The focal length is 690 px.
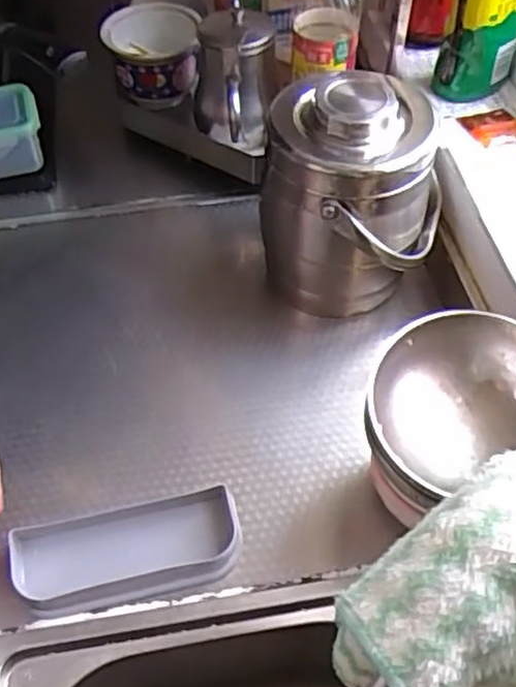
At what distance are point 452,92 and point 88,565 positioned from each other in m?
0.611

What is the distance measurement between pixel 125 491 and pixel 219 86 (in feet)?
1.536

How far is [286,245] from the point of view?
68.5 cm

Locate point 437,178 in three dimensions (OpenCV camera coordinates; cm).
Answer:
(17.8, -16.4, 70.5)

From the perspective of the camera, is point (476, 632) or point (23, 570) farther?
point (23, 570)

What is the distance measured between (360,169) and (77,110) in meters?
0.526

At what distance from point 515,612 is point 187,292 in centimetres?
60.0

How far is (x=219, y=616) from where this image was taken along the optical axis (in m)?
0.538

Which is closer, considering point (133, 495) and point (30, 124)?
point (133, 495)

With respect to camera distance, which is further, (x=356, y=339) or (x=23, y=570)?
(x=356, y=339)

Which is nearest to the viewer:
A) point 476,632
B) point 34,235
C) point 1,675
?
point 476,632

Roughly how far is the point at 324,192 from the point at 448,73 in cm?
26.4

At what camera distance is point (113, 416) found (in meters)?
0.665

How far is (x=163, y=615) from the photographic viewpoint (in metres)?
0.537

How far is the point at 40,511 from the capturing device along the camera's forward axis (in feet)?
1.956

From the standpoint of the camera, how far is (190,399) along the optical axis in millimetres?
673

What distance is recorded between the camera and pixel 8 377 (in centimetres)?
69.6

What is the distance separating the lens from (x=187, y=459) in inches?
24.82

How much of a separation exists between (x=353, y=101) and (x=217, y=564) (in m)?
0.410

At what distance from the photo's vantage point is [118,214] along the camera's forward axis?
83.6 cm

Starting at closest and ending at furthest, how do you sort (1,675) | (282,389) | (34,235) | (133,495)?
(1,675)
(133,495)
(282,389)
(34,235)

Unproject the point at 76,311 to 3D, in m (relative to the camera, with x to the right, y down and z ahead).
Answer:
(-0.198, -0.035, 0.748)

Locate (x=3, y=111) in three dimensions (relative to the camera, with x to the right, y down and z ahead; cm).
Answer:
(-30.4, -27.8, 82.8)
